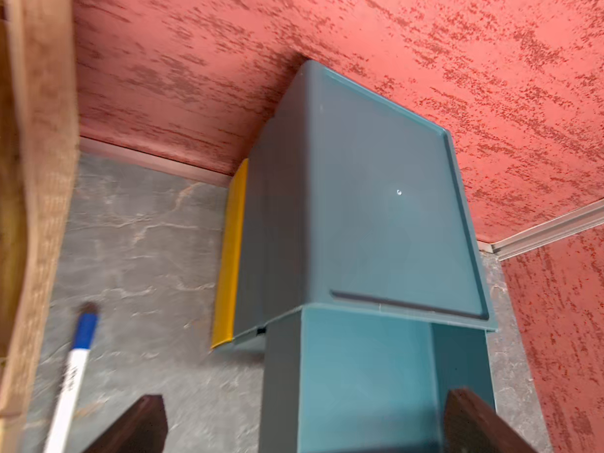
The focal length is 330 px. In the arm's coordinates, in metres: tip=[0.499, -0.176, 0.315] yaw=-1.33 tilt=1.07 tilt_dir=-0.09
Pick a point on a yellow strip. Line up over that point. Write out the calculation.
Yellow strip: at (222, 332)
Going straight down, the gripper lands at: (222, 412)
Gap right in the image: about 0.043 m
Gap up in the image: about 0.068 m
Image right, in the arm's axes = (cos(yaw), sin(yaw)) = (cos(-1.33), sin(-1.33)) = (0.238, -0.971)
Image up, in the arm's axes = (-sin(yaw), cos(yaw)) = (0.971, 0.238)
Move = gap right * image right + gap up * image up = 0.043 * (0.238, -0.971) + 0.068 * (0.971, 0.238) = (0.076, -0.026) m
New position = tip + move = (0.499, -0.176) + (0.076, -0.026) = (0.575, -0.202) m
Distance to move = sqrt(0.076^2 + (-0.026)^2) = 0.080 m
Lined up to begin with (within 0.02 m)? 0.080 >= 0.02, so no
